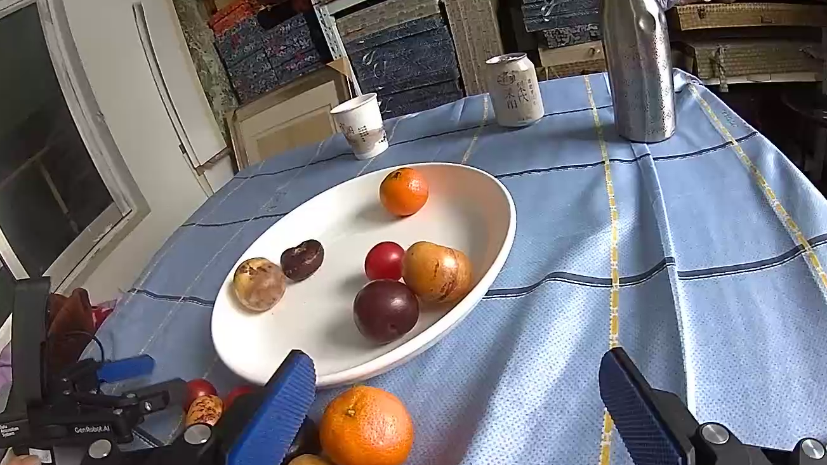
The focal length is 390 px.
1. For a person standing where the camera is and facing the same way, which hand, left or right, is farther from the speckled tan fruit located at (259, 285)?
right
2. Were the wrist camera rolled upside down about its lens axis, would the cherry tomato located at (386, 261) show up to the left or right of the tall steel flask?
right
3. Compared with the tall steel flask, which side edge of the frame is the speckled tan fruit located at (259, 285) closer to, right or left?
left
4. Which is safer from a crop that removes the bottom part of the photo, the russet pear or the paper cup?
the paper cup
